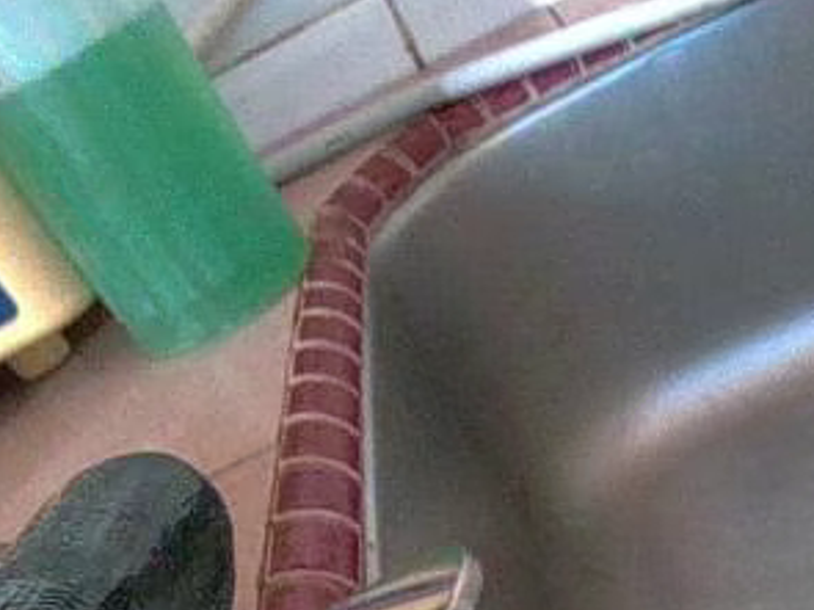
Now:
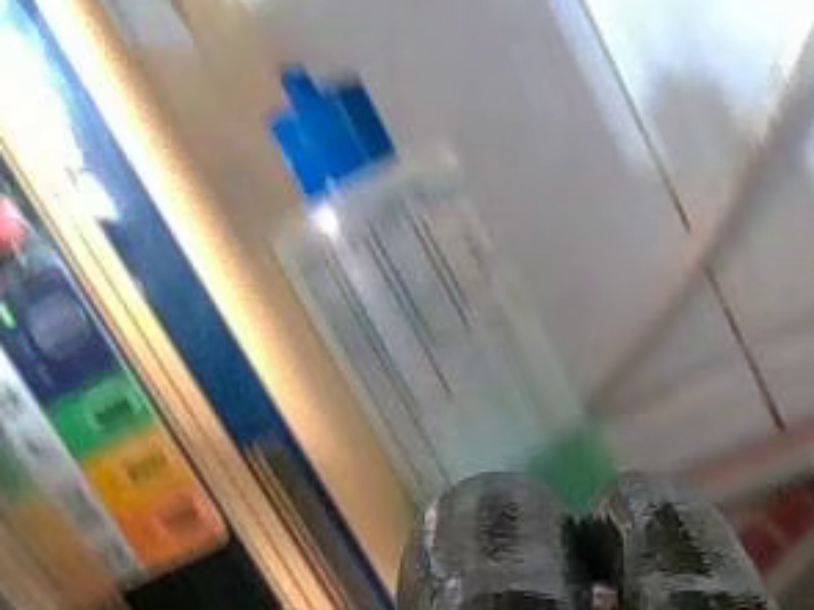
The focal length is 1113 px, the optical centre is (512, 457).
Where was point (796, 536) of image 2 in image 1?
[424, 163]
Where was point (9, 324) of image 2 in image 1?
out of view
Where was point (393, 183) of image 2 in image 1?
out of view
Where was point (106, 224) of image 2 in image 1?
out of view
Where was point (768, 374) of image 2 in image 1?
[401, 1]
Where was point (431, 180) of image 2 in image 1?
out of view
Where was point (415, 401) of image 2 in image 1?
out of view
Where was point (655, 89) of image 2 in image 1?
out of view
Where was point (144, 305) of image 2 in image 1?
out of view
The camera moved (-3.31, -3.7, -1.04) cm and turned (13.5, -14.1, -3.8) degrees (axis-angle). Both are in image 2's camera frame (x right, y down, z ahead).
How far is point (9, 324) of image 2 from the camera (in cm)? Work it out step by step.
In image 1: out of view, so can't triangulate
Depth ~ 33.2 cm
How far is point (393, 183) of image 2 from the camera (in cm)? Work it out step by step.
In image 1: out of view, so can't triangulate
Depth ~ 30.9 cm
